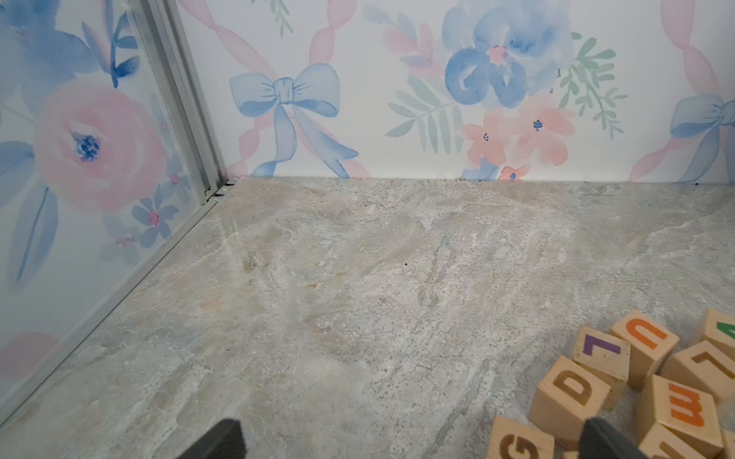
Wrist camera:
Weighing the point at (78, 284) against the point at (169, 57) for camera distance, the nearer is the point at (78, 284).
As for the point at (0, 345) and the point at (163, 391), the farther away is the point at (0, 345).
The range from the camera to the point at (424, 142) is 0.474 m.
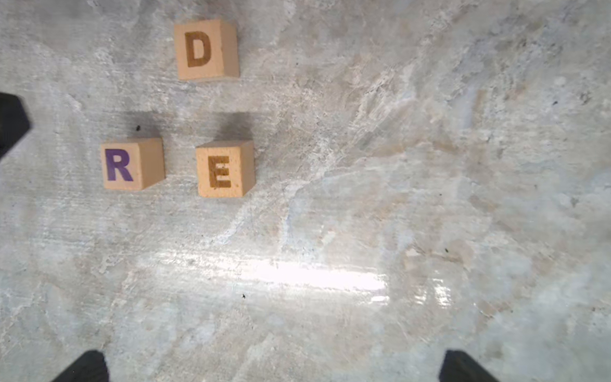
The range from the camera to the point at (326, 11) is 0.209 m.
